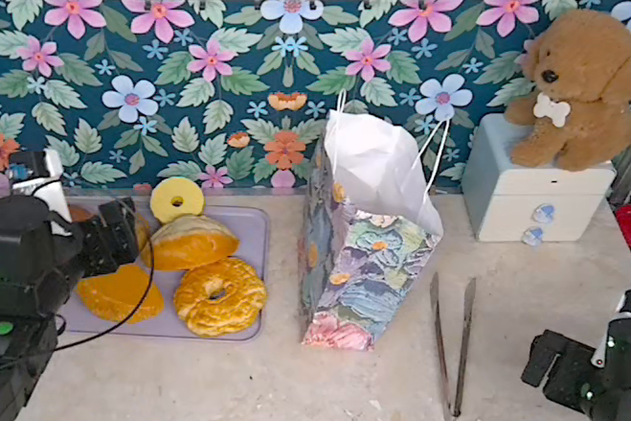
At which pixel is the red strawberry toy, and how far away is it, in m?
(629, 222), 1.199 m
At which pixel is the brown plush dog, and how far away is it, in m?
(587, 93), 0.931 m
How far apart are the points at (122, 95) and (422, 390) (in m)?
0.644
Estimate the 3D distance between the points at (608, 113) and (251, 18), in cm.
51.9
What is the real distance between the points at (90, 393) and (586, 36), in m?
0.817
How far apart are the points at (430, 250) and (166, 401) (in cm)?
41.8
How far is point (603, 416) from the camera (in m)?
0.666
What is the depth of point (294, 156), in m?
1.200
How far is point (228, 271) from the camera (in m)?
1.071
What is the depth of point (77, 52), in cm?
105.6
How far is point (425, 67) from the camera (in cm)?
108.3
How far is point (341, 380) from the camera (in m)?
1.003
